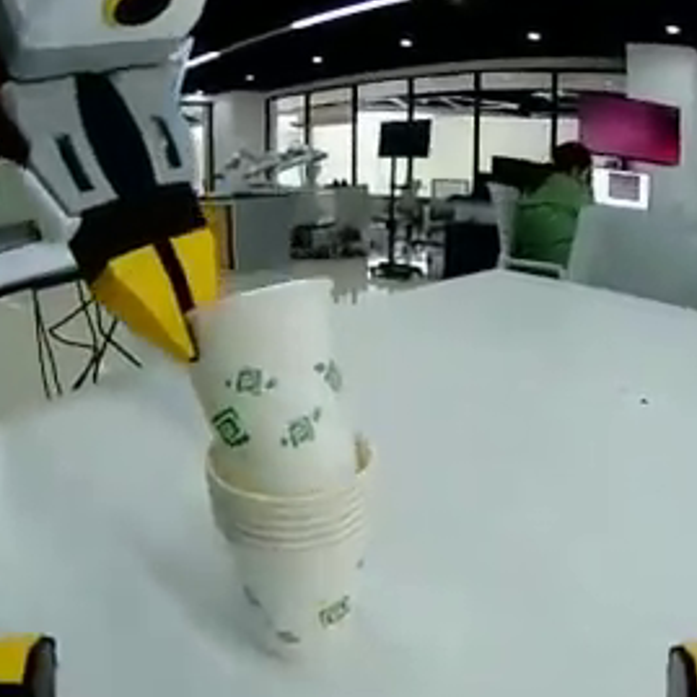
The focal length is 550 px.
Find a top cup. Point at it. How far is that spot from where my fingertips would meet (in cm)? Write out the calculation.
Where the fingertips would meet: pixel (402, 612), depth: about 12.8 cm
Top cup: pixel (265, 369), depth: about 20.3 cm
Ahead = object depth - fingertip depth = 20.3 - 12.8 = 7.5 cm
Right of the fingertips: about -4.6 cm
Down from the fingertips: about -6.3 cm
Total distance = sqrt(ahead^2 + right^2 + down^2) = sqrt(7.5^2 + (-4.6)^2 + (-6.3)^2) = 10.8 cm
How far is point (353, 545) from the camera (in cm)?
23.2
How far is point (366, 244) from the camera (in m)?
5.37
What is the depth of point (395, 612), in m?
0.28
